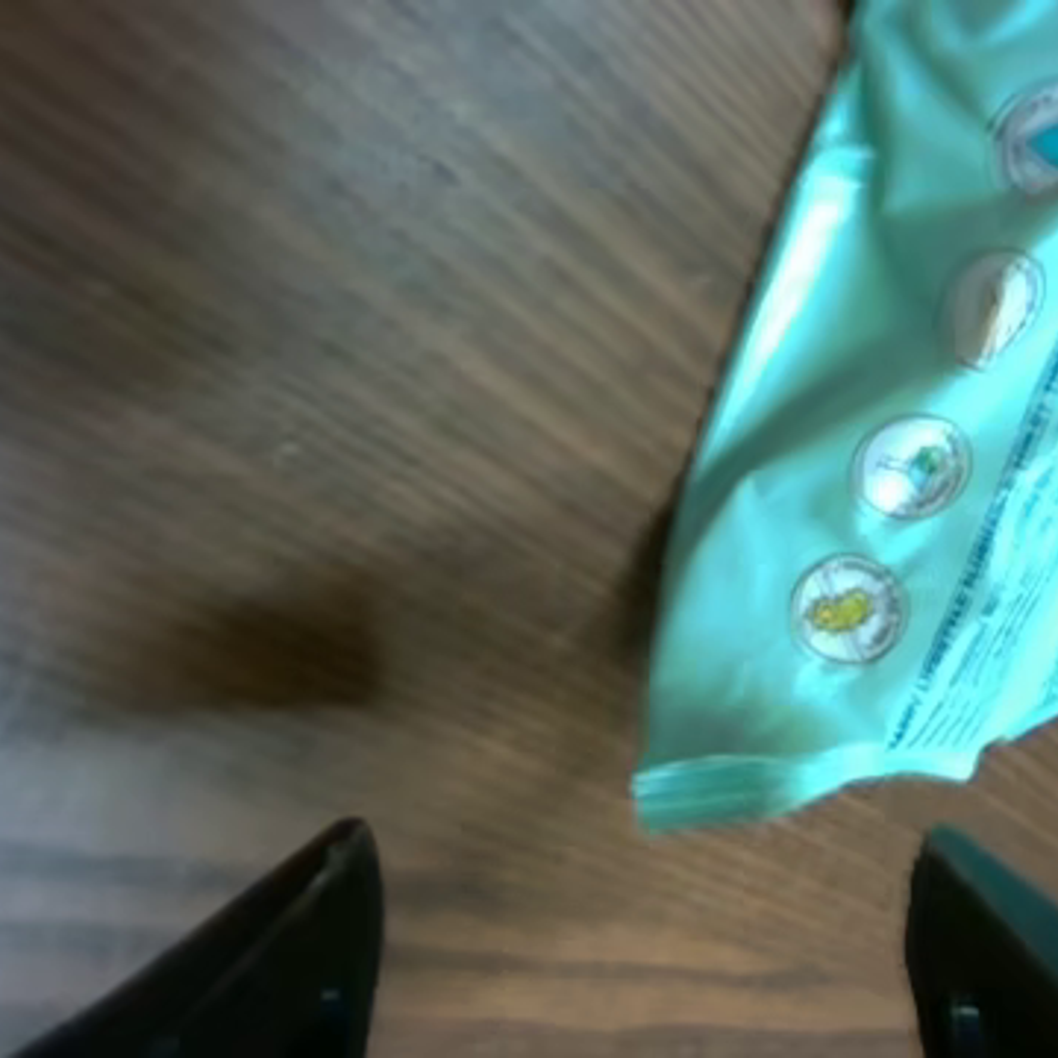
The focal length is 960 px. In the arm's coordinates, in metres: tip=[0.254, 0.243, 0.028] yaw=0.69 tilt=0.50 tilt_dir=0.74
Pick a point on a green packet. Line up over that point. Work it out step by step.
Green packet: pixel (1033, 236)
Going straight down, the gripper lands at: (519, 710)
Error right in the picture ≈ 0.051 m
Error up in the picture ≈ 0.058 m
Picture right, in the arm's axes = (cos(yaw), sin(yaw)) = (cos(0.69), sin(0.69)) = (0.771, 0.637)
Picture up, in the arm's axes = (-sin(yaw), cos(yaw)) = (-0.637, 0.771)
Move = error right · picture right + error up · picture up = 0.051 · (0.771, 0.637) + 0.058 · (-0.637, 0.771) = (0.002, 0.077) m
Target = tip + move = (0.254, 0.243) + (0.002, 0.077) = (0.256, 0.320) m
Length of the move = √(0.002² + 0.077²) = 0.077 m
Already lined up (within 0.02 m)? 0.077 ≥ 0.02, so no
